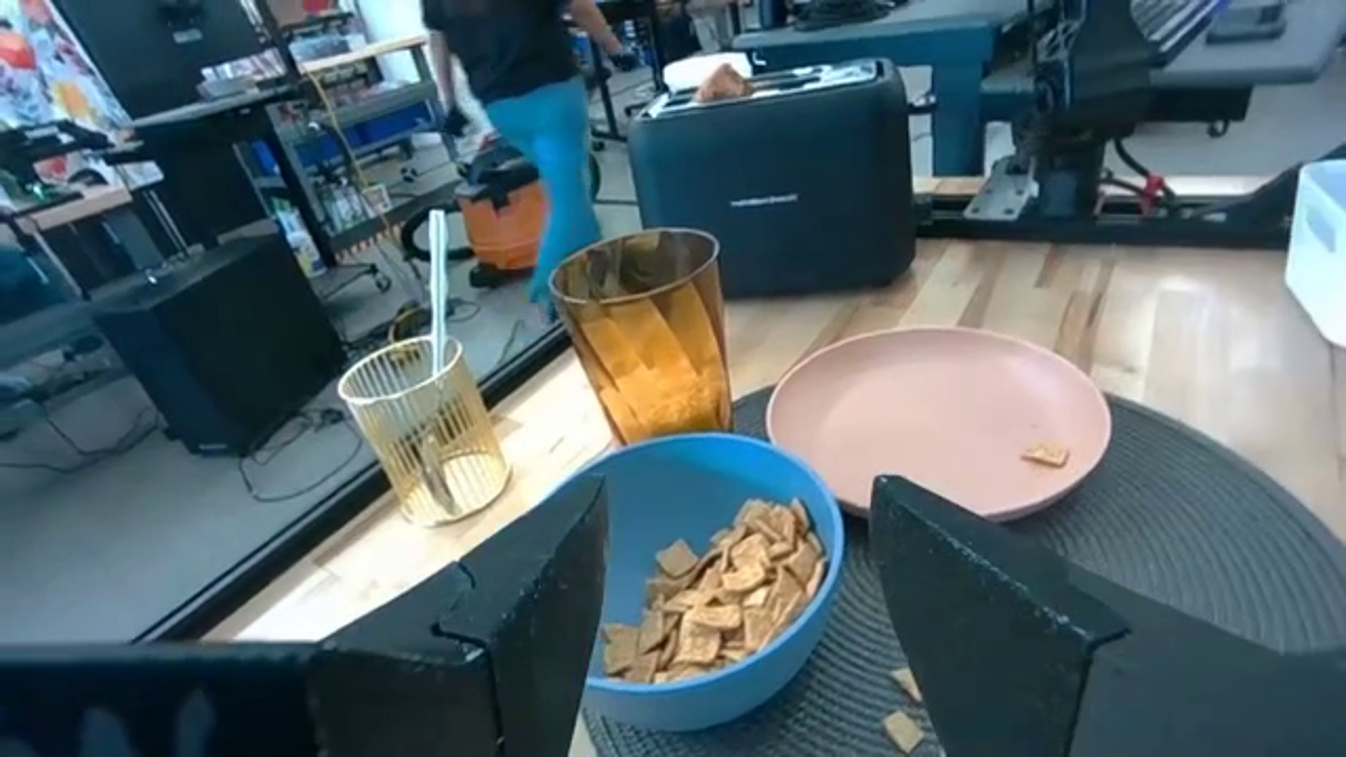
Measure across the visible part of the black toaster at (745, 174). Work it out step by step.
True size ≈ 23.9 cm
Opposite edges: (633, 180), (910, 167)
Size in the image = sqrt((910 - 633)^2 + (180 - 167)^2) = 277 px
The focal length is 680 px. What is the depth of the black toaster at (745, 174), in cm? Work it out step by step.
Depth = focal length * true size / size in the image = 680 * 23.9 / 277 = 58.7 cm
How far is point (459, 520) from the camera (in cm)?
45.7
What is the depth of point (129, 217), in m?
2.49
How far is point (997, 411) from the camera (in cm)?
43.7
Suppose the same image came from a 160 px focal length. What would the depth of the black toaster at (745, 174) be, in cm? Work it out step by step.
Depth = focal length * true size / size in the image = 160 * 23.9 / 277 = 13.8 cm
